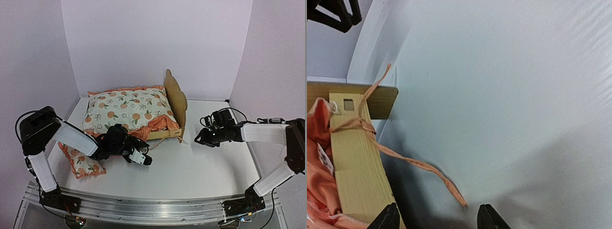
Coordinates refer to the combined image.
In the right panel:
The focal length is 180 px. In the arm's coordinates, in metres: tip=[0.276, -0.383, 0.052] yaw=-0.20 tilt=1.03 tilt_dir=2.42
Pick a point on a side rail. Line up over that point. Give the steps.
Side rail: pixel (358, 167)
Where the gripper would land: (489, 195)
Gap right in the image ≈ -0.098 m
Gap up in the image ≈ 0.009 m
Image right, in the arm's axes = (cos(yaw), sin(yaw)) = (cos(-0.20), sin(-0.20)) = (0.980, -0.199)
Image up, in the arm's axes = (-sin(yaw), cos(yaw)) = (0.199, 0.980)
Move = gap right × image right + gap up × image up = -0.098 × (0.980, -0.199) + 0.009 × (0.199, 0.980) = (-0.094, 0.028) m
Goal = tip + move = (0.276, -0.383) + (-0.094, 0.028) = (0.182, -0.355) m
Length of the move = √((-0.094)² + 0.028²) = 0.098 m
Lined up to begin with (within 0.02 m)? 0.098 ≥ 0.02, so no
